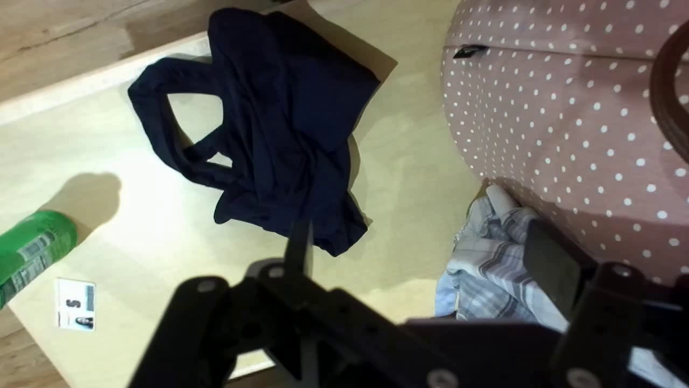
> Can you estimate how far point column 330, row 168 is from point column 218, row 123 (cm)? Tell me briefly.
Approximately 15.5 cm.
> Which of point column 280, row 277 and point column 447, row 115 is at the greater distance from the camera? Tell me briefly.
Point column 447, row 115.
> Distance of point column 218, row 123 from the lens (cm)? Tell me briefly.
Roughly 50.6 cm.
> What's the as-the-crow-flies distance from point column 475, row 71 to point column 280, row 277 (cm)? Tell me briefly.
Around 35.9 cm, point to point.
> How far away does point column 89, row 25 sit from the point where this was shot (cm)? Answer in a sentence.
It's 87.3 cm away.
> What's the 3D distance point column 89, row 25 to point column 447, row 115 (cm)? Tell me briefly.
~83.7 cm
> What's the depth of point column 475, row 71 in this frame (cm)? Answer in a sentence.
I'd say 40.3 cm.
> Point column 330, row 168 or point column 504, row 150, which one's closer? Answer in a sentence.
Point column 504, row 150 is closest.
